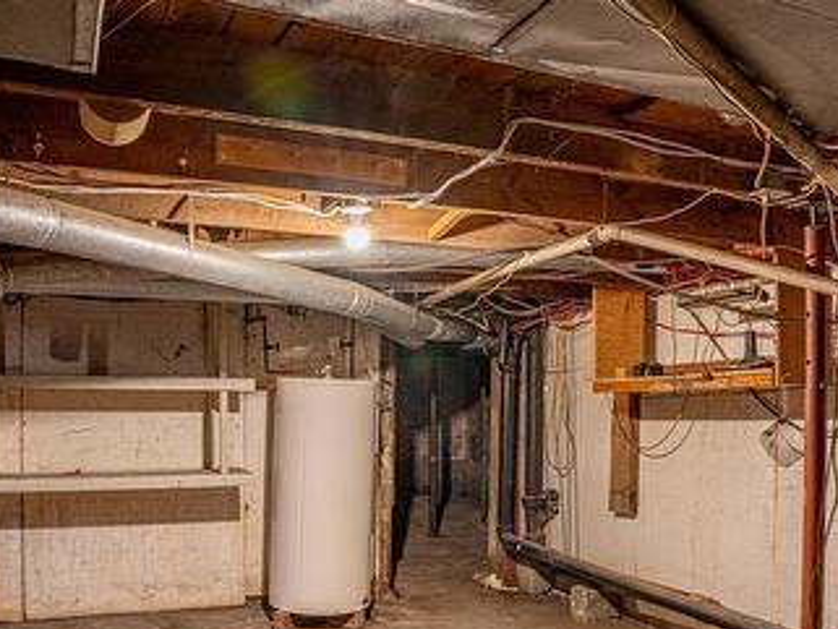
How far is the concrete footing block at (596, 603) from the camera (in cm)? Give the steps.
Endpoints: (569, 609), (617, 609)
Actual size ~ 29.1 cm
Apparent size = 617 - 569 = 48 px
Focal length ~ 880 px
Distance = focal length * actual size / apparent size = 880 * 29.1 / 48 = 533.5 cm
